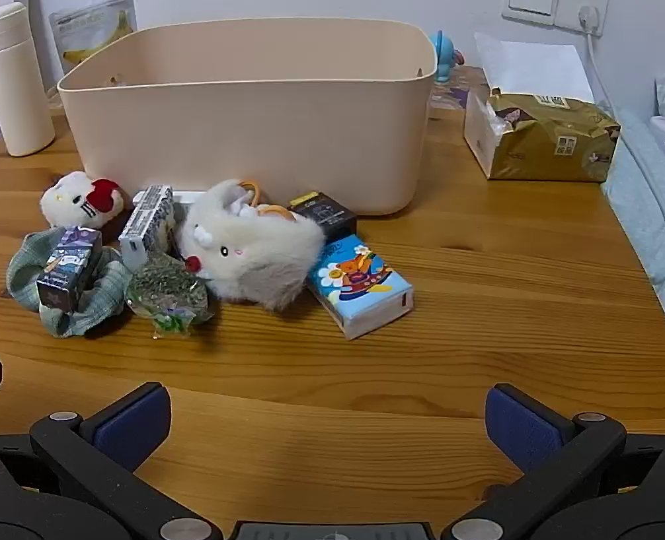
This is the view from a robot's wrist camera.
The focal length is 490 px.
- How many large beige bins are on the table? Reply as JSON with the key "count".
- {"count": 1}
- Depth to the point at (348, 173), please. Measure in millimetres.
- 346 mm
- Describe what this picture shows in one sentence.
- A two-fingered robot gripper faces a wooden table holding a large beige bin, some small boxes, fluffy toys, a knitted cloth and a gold package.
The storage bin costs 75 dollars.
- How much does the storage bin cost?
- The storage bin costs 75 dollars.
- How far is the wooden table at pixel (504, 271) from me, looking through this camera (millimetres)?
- 341 mm
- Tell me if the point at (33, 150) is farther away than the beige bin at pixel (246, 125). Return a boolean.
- true
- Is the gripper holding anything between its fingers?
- No, there is nothing between the gripper's fingers.
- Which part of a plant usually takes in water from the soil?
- The roots usually take in water from the soil.
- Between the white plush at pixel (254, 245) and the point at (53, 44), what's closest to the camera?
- the white plush at pixel (254, 245)
